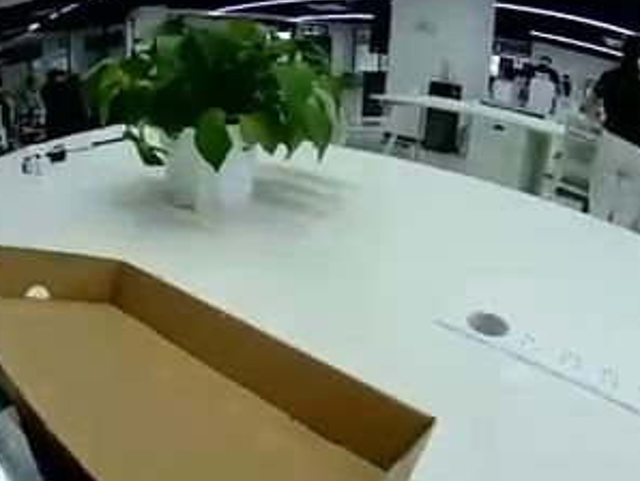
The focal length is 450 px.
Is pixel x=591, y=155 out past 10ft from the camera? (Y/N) N.
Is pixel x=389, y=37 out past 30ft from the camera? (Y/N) N.
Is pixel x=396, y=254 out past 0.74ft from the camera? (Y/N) Y.
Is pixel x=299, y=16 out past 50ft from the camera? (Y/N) N.
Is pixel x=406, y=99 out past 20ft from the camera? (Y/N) N.
